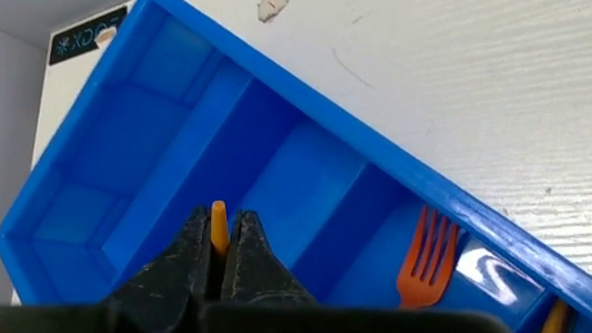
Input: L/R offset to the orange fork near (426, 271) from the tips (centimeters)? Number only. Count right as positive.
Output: +9.2
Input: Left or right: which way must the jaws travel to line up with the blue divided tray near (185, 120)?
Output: left
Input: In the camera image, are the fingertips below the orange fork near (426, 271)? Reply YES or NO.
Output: NO
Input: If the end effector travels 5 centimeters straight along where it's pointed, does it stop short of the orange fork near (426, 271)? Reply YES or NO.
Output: NO
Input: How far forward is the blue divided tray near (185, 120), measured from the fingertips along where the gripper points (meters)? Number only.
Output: 0.173
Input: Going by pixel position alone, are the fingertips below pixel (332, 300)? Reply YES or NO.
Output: NO
